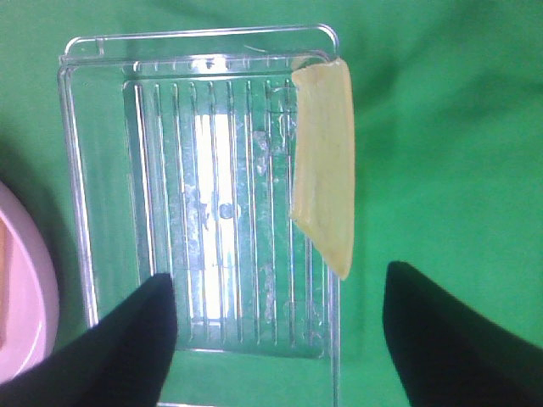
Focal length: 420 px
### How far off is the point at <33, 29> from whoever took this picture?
10.0in

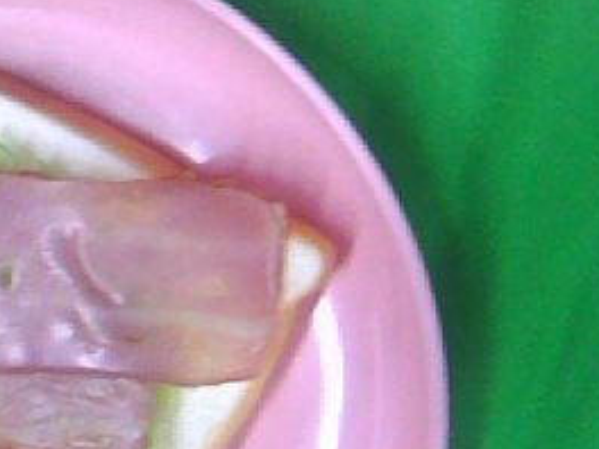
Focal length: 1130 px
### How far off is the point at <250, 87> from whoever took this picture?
9.8in

